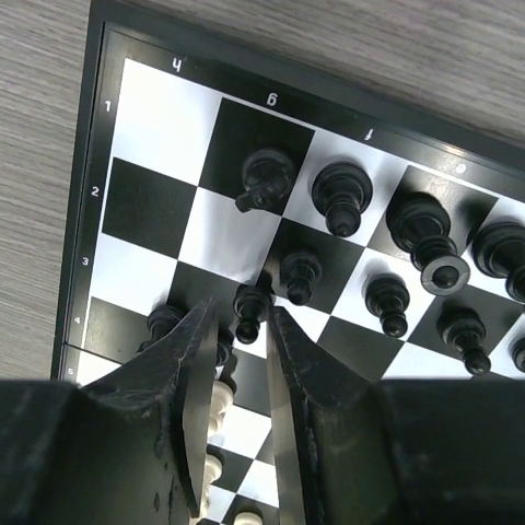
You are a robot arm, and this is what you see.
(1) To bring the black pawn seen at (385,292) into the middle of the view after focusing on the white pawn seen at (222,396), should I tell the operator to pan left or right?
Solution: right
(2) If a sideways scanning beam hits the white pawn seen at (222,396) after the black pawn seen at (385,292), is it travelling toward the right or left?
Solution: left
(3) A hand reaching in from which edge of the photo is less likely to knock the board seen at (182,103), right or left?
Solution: right
